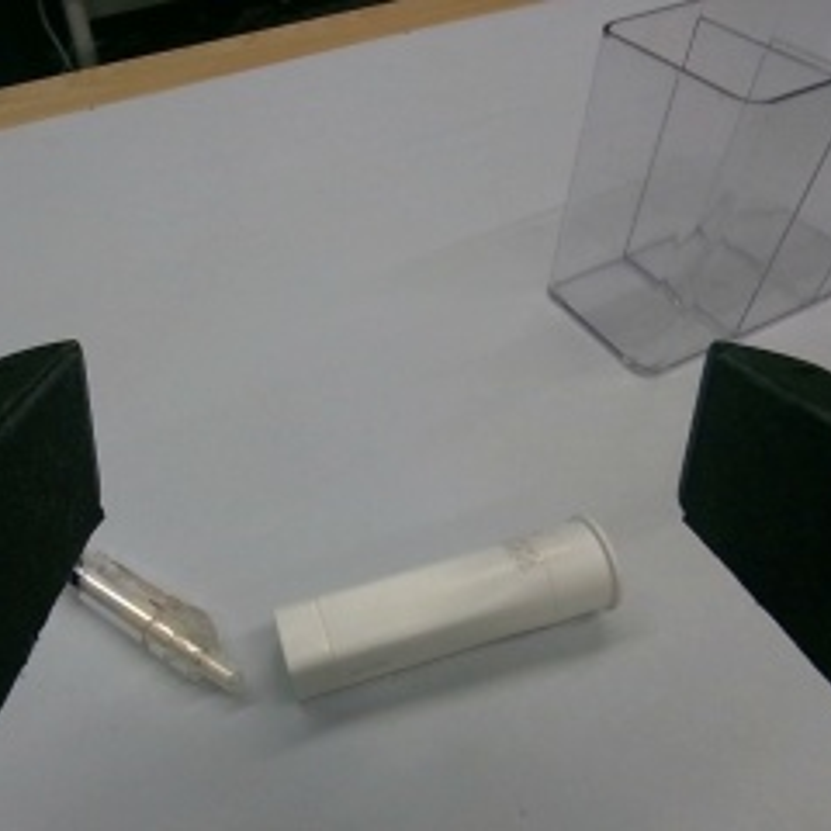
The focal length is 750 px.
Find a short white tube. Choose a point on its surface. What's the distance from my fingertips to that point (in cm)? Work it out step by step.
Where the fingertips would meet: at (402, 429), depth ≈ 11.2 cm
Short white tube: at (358, 631), depth ≈ 18.8 cm
Forward = object depth - fingertip depth = 18.8 - 11.2 = 7.6 cm
Right of the fingertips ≈ -0.4 cm
Down from the fingertips ≈ 5.2 cm
Straight-line distance = sqrt(forward^2 + right^2 + down^2) = sqrt(7.6^2 + (-0.4)^2 + 5.2^2) = 9.2 cm
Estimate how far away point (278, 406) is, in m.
0.267
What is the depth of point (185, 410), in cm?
26.7
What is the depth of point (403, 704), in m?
0.195
